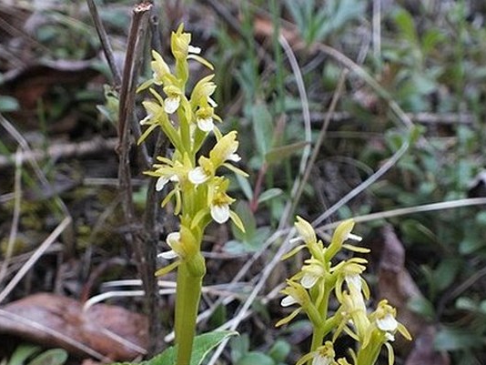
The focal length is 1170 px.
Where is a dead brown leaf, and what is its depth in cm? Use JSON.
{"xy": [398, 280], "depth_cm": 46.3}
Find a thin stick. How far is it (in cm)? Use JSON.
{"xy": [480, 201], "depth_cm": 47.9}
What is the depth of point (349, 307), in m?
0.319
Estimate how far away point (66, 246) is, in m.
0.457
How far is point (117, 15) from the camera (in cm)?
51.4
